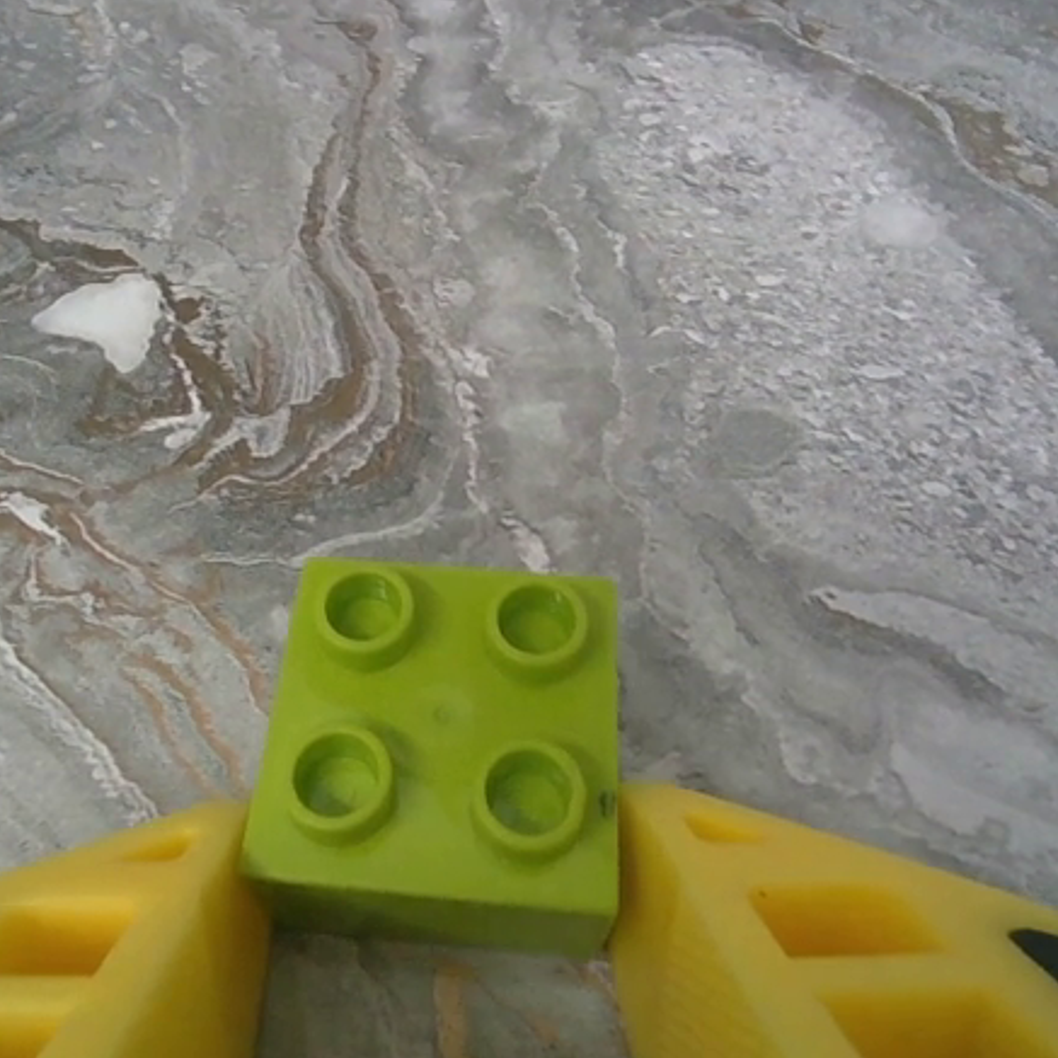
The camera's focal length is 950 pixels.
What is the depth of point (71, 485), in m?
0.127
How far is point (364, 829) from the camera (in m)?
0.078
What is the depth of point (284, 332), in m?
0.143
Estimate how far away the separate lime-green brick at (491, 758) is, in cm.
8.4
